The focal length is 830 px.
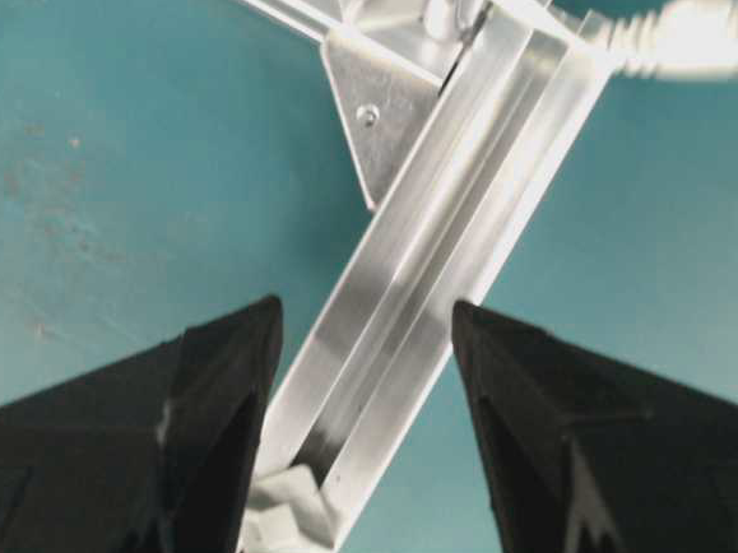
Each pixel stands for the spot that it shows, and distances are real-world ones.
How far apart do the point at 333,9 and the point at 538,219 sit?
0.071m

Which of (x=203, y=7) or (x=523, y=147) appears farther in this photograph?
(x=203, y=7)

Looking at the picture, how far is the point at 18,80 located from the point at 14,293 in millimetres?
55

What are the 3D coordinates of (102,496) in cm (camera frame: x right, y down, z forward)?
(-2.3, 1.9, 7.2)

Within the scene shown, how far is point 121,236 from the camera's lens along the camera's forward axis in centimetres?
21.3

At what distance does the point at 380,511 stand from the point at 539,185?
9.1 centimetres

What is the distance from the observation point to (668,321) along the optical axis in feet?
0.672

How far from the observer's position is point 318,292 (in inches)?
8.26

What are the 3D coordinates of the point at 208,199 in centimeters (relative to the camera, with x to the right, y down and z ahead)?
(-4.1, -2.0, 21.2)

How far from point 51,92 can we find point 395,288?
106 millimetres

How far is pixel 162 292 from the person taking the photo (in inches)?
8.37

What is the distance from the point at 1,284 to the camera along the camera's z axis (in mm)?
215

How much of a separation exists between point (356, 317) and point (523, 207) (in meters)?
0.044

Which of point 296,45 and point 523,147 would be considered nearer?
point 523,147

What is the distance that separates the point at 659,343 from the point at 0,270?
0.555 ft

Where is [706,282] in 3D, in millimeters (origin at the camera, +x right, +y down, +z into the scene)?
(83, 1, 204)

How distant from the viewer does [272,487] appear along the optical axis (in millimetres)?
178

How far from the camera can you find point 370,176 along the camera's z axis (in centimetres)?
18.4

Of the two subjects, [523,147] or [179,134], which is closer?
[523,147]

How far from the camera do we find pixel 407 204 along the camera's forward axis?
0.181 metres

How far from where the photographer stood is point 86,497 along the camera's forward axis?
0.072 m
